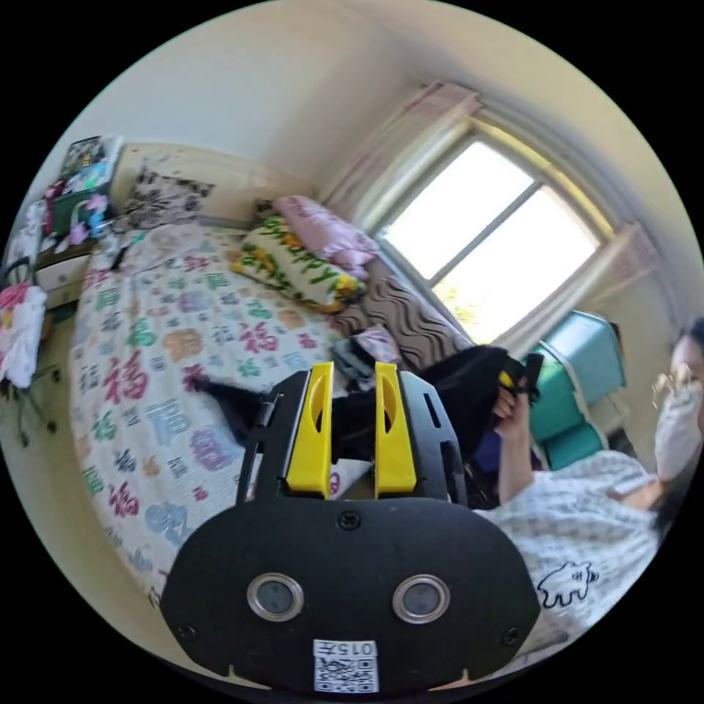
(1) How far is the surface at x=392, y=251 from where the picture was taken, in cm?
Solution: 141.3 centimeters
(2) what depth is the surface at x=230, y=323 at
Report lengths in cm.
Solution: 79.0 centimeters
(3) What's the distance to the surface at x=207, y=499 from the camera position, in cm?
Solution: 40.2 centimeters
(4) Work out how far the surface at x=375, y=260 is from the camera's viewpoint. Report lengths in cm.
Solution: 129.0 centimeters
